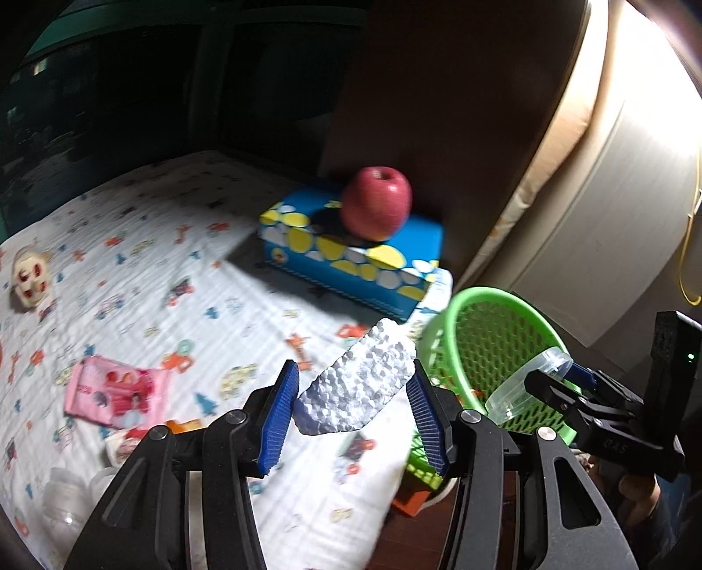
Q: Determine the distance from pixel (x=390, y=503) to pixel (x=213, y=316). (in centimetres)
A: 28.1cm
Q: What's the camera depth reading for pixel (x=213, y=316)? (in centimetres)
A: 29.4cm
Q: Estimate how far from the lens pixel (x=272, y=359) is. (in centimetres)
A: 27.9cm
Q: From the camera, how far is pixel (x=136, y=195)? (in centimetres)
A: 41.2cm
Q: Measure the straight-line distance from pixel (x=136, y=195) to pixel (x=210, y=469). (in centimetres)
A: 61.6cm
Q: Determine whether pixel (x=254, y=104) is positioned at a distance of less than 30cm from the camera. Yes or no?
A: No
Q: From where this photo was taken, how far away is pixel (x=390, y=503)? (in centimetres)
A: 19.5cm
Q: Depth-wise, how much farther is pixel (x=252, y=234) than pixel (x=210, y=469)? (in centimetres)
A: 35.7cm
